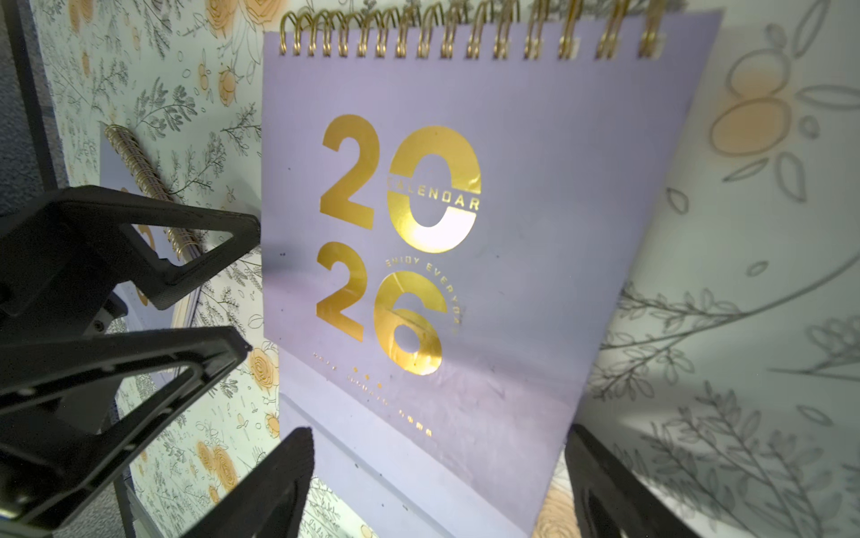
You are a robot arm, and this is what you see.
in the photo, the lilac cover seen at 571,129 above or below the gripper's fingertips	Above.
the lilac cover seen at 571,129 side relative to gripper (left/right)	Right.
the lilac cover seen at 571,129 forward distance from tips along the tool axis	0.024 metres.
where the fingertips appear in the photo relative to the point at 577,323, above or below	Below.
